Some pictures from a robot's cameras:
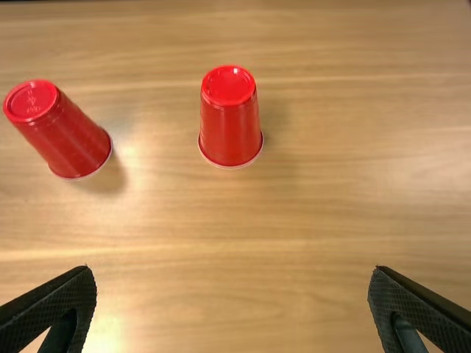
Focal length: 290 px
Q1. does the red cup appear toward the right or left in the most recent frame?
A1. left

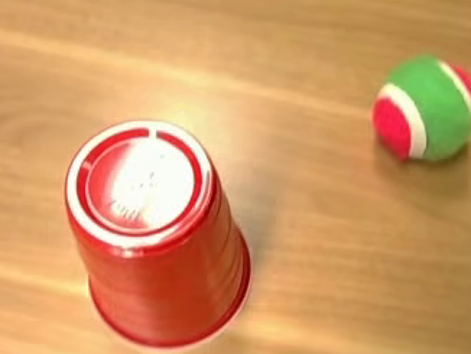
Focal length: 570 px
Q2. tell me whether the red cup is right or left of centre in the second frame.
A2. left

